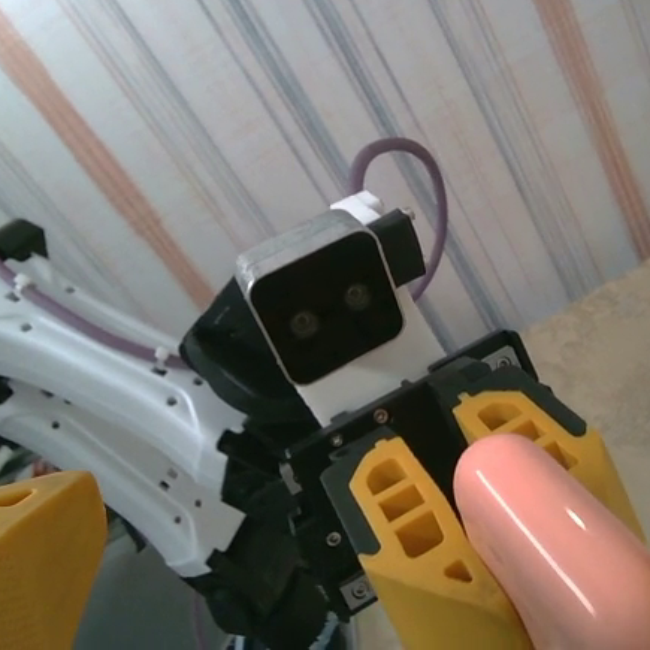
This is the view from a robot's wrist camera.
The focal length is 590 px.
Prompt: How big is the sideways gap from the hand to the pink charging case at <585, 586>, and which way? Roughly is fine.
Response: 3 centimeters to the right

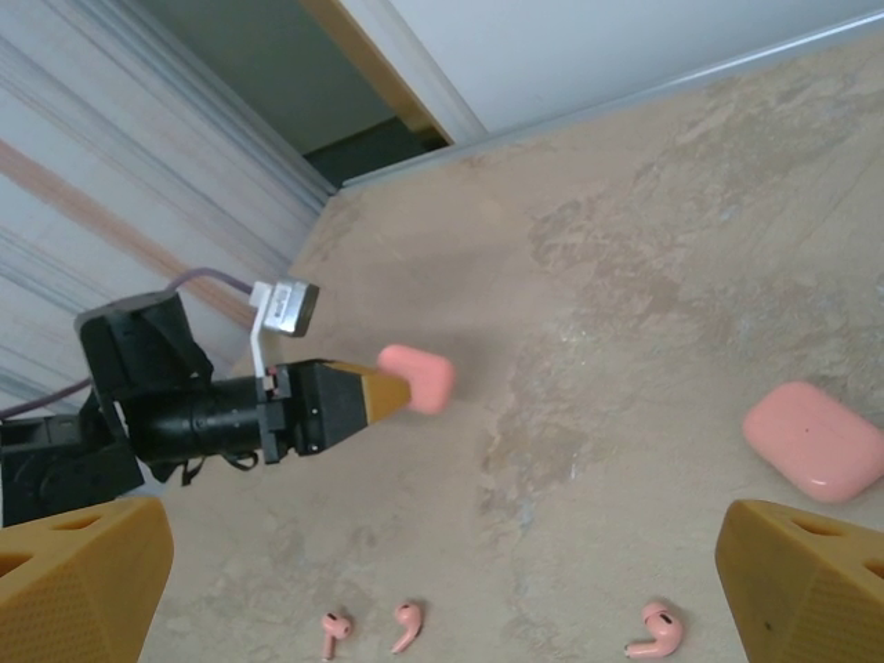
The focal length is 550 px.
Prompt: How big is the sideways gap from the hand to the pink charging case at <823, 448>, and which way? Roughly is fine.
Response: 18 centimeters to the right

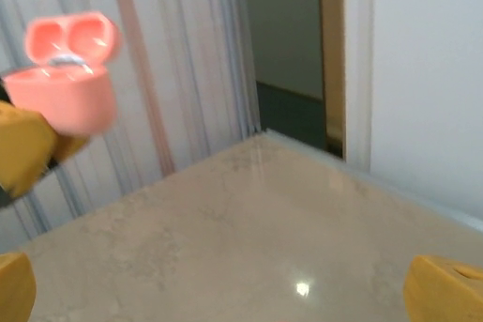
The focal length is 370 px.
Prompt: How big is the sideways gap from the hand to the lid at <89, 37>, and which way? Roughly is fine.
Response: 6 centimeters to the left

